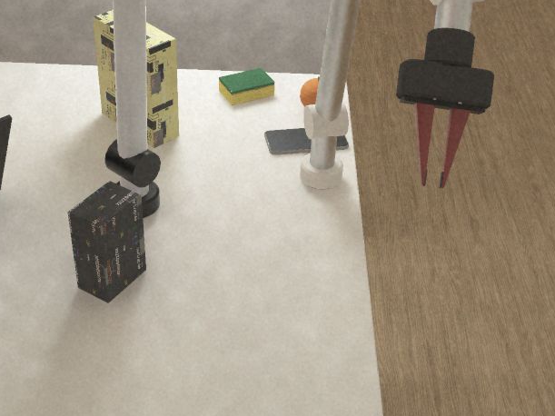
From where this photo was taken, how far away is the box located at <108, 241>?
1.32 m
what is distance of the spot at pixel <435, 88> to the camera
1.14 m
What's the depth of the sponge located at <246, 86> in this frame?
1.84 m
